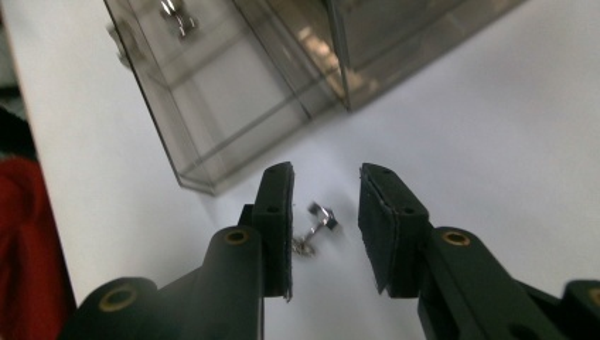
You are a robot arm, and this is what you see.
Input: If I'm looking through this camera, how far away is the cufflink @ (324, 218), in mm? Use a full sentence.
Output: Seen from the camera, the cufflink @ (324, 218) lies at a depth of 130 mm.
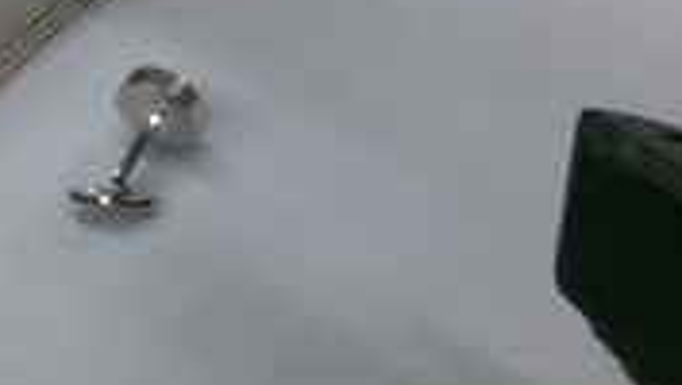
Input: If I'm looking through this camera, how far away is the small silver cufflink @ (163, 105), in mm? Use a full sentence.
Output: Seen from the camera, the small silver cufflink @ (163, 105) lies at a depth of 153 mm.
